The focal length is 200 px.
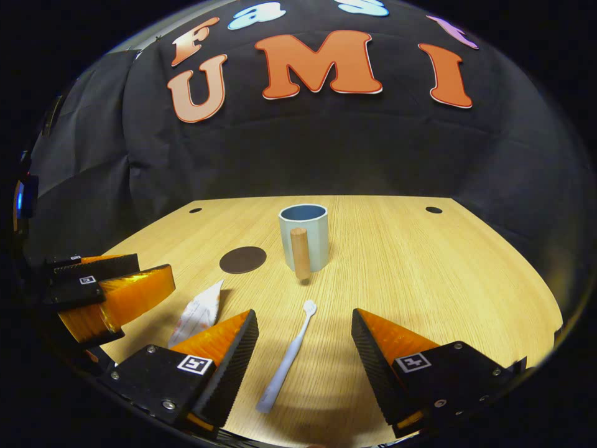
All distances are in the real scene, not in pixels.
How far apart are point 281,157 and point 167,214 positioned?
0.590 metres

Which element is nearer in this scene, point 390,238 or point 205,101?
point 390,238

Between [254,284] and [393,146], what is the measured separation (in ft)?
1.831

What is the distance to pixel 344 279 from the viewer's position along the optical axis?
10.80 inches

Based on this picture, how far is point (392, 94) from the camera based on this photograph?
1.318 ft

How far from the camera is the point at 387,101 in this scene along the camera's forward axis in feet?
1.393

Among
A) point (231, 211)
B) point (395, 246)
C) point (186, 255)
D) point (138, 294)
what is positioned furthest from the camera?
point (231, 211)

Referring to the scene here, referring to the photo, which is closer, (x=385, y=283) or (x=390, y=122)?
(x=385, y=283)

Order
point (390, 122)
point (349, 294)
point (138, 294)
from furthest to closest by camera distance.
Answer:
point (390, 122)
point (349, 294)
point (138, 294)

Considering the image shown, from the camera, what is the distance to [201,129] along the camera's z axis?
0.604 metres

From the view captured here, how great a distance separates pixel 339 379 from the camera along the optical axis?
13.0cm

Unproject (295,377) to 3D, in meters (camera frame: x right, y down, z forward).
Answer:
(-0.004, 0.167, 0.137)

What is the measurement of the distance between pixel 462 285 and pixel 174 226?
0.748 meters

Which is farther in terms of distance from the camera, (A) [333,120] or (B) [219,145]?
(B) [219,145]

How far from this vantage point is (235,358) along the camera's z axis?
8.2cm

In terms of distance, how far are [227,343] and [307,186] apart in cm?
62.5

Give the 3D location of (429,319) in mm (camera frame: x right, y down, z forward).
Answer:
(156, 127, 173)

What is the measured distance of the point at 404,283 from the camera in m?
0.242

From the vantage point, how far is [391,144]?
508 mm

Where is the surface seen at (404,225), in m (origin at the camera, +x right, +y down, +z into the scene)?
(0.236, 0.002, 0.402)

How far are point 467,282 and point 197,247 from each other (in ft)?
1.743

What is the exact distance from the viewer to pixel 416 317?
18.3cm

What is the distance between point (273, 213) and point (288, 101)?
392mm
